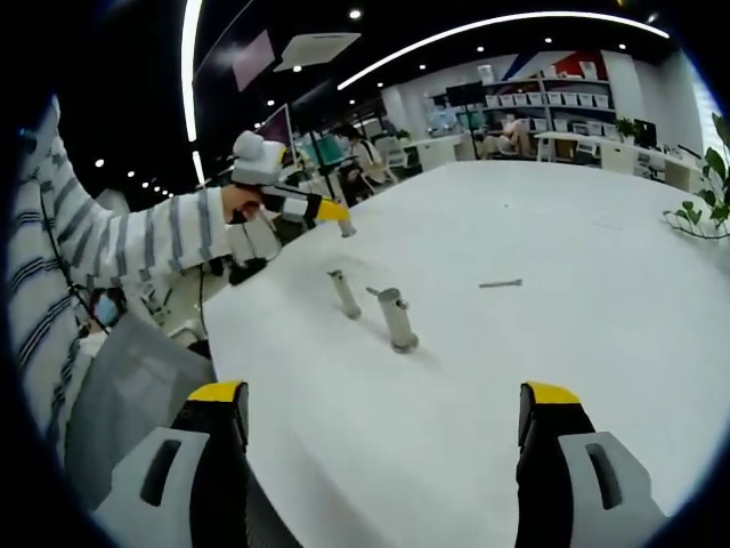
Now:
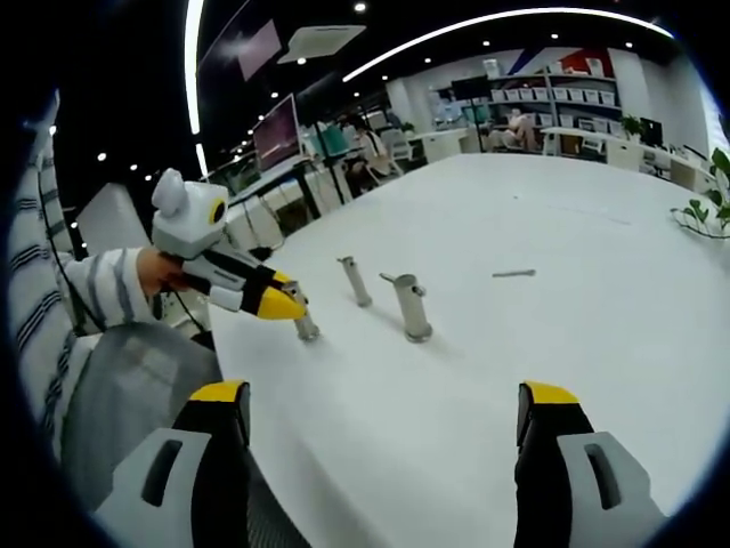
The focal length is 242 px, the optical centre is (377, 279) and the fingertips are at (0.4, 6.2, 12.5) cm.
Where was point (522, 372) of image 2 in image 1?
[514, 378]
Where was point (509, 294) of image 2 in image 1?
[495, 304]
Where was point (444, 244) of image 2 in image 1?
[432, 255]
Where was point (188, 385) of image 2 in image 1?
[186, 391]
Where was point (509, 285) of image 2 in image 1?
[495, 295]
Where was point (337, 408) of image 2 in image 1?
[327, 414]
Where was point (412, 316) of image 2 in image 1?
[397, 328]
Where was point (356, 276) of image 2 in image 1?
[345, 289]
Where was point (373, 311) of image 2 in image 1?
[362, 322]
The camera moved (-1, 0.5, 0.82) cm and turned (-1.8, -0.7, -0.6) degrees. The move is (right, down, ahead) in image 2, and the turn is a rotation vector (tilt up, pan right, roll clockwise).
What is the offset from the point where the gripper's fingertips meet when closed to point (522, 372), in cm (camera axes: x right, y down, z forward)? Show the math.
Same point in image 1: (514, 378)
Lens distortion: too large to triangulate
Depth by eye ≈ 15.6 cm
Right of the camera ≈ 11.5 cm
Down from the camera ≈ 7.4 cm
Offset = (right, down, depth) - fingertips = (11.5, 7.4, 15.6) - (0.4, 6.2, 12.5) = (11.1, 1.2, 3.1) cm
Between the fingers? no
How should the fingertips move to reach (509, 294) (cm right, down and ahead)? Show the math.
Same point in image 1: (495, 304)
Lens distortion: too large to triangulate
Depth by eye ≈ 22.8 cm
Right of the camera ≈ 14.0 cm
Down from the camera ≈ 1.6 cm
Offset = (right, down, depth) - fingertips = (14.0, 1.6, 22.8) - (0.4, 6.2, 12.5) = (13.6, -4.6, 10.3) cm
Between the fingers? no
